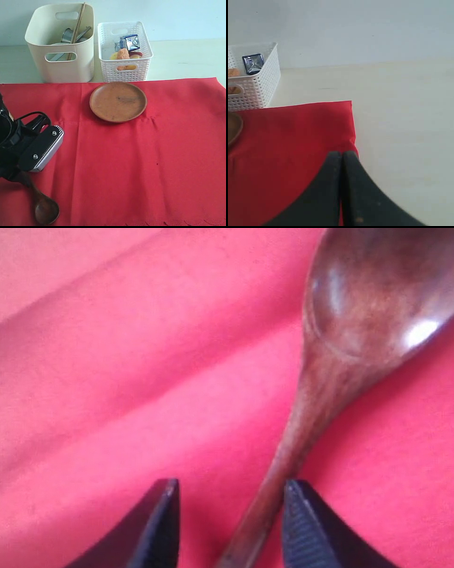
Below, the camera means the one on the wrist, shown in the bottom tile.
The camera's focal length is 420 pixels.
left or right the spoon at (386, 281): right
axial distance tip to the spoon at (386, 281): 1.7 centimeters
